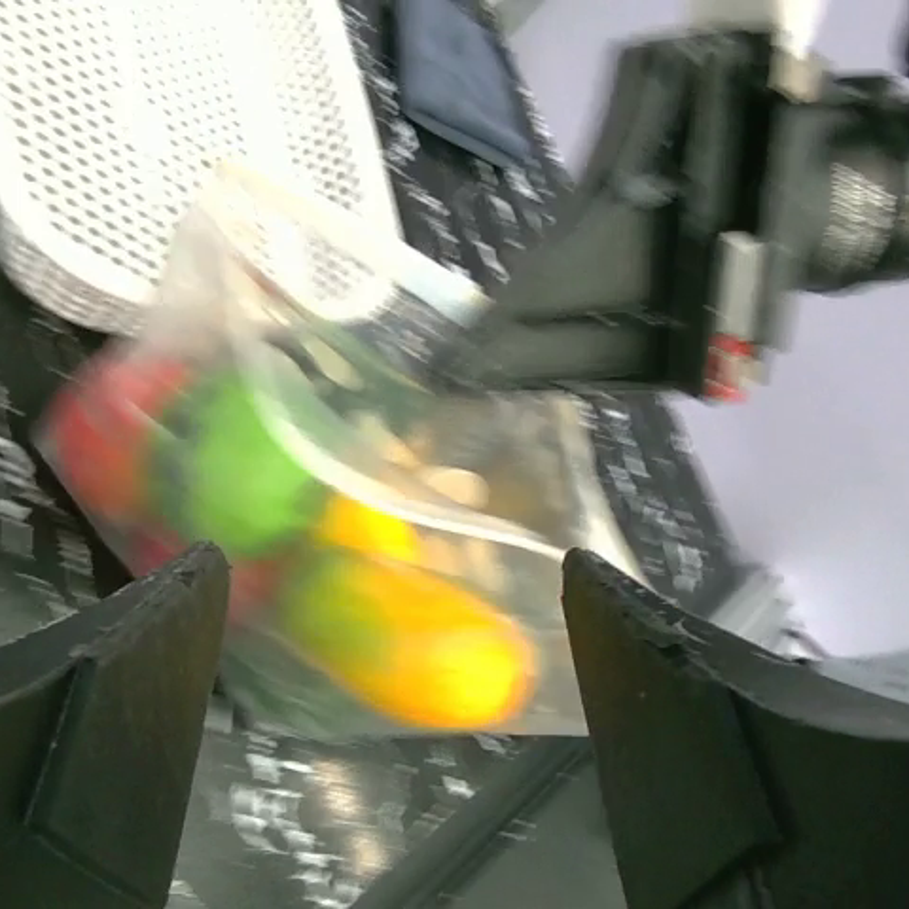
<question>How far ahead of the fingertips, along the approach axis, is the white perforated plastic basket at (105, 105)?
(A) 18.5 centimeters
(B) 39.0 centimeters
(C) 81.9 centimeters</question>
<answer>B</answer>
<question>Horizontal alignment with the white perforated plastic basket at (105, 105) requires moving which way, left or right?
(A) right
(B) left</question>
<answer>B</answer>
